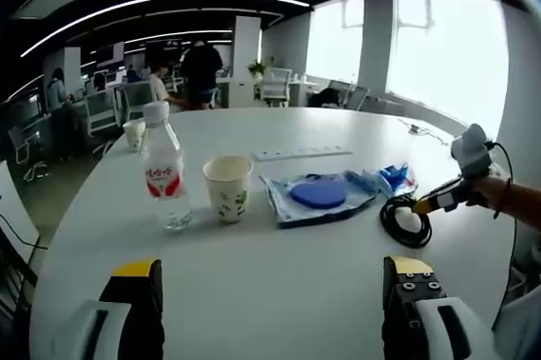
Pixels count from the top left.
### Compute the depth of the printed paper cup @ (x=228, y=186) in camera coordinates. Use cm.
Roughly 25.2cm.

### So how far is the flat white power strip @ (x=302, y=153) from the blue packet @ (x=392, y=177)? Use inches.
Roughly 9.4in.

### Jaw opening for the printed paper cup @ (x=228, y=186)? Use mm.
Roughly 55mm.

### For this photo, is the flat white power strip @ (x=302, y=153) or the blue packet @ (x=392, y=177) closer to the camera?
The blue packet.

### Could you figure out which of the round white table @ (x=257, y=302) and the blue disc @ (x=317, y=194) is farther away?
The blue disc.

